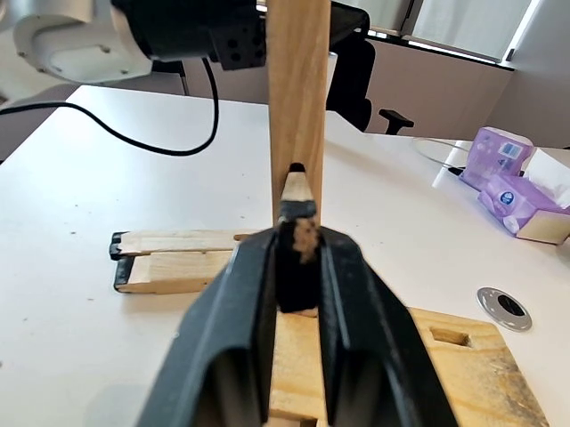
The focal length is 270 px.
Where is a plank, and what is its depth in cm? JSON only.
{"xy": [297, 22], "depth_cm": 10.7}
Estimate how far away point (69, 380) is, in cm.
17.5
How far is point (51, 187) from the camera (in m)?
0.327
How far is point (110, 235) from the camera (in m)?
0.282
